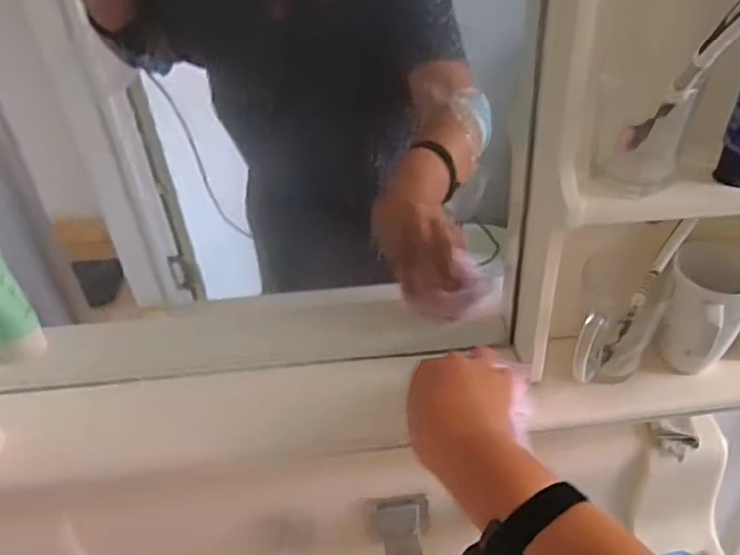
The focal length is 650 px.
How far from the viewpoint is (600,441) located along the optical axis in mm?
677

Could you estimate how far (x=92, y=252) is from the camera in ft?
7.434

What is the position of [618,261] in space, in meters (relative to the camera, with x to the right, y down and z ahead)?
(0.223, -0.014, 0.557)

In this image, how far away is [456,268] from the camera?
2.205ft

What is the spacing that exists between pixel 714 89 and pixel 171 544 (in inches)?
26.85

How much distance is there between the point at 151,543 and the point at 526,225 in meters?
0.518

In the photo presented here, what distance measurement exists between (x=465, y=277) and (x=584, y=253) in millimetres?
151

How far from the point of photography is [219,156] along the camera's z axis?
182.1cm

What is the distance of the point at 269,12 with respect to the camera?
43.62 inches

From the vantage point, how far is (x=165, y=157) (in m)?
1.934

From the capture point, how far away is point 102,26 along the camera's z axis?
3.711ft

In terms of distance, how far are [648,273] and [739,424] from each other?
1.382ft

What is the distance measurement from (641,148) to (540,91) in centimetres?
8.6

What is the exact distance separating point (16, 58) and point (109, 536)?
1.455 meters

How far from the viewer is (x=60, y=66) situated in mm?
1847

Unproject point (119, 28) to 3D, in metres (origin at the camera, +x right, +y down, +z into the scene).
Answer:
(-0.348, -0.349, 1.135)

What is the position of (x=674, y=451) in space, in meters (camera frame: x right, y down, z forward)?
(0.333, 0.188, 0.643)

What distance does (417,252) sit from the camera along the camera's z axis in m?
0.658
